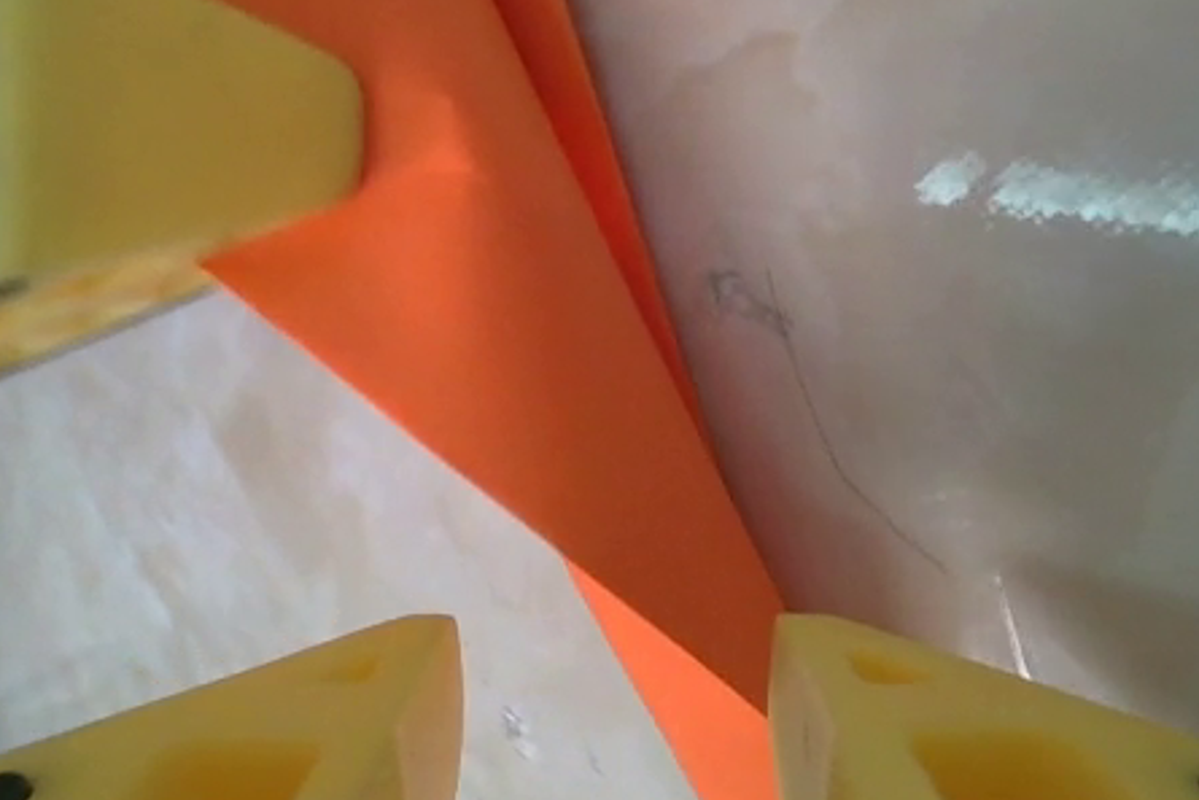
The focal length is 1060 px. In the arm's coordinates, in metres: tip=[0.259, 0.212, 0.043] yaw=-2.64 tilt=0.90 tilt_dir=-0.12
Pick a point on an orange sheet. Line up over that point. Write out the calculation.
Orange sheet: pixel (478, 292)
Spot straight below the gripper: (842, 585)
Error right in the image ≈ -0.027 m
Error up in the image ≈ 0.033 m
Image right, in the arm's axes = (cos(yaw), sin(yaw)) = (cos(-2.64), sin(-2.64)) = (-0.877, -0.481)
Image up, in the arm's axes = (-sin(yaw), cos(yaw)) = (0.481, -0.877)
Move = error right * image right + error up * image up = -0.027 * (-0.877, -0.481) + 0.033 * (0.481, -0.877) = (0.040, -0.016) m
New position = tip + move = (0.259, 0.212) + (0.040, -0.016) = (0.299, 0.196) m
Distance to move = sqrt(0.040^2 + (-0.016)^2) = 0.043 m
Already lined up (within 0.02 m)? 0.043 >= 0.02, so no
